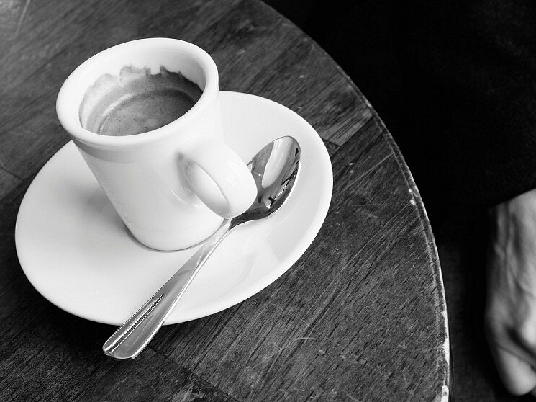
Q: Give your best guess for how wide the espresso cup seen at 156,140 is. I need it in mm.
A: around 55 mm
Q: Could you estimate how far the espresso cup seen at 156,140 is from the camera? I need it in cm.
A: around 31.9 cm
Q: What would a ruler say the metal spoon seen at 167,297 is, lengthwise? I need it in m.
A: around 0.109 m
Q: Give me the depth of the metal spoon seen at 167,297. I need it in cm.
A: around 32.7 cm
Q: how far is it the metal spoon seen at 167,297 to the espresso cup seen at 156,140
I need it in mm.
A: around 58 mm
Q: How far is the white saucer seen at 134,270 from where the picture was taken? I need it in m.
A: around 0.343 m
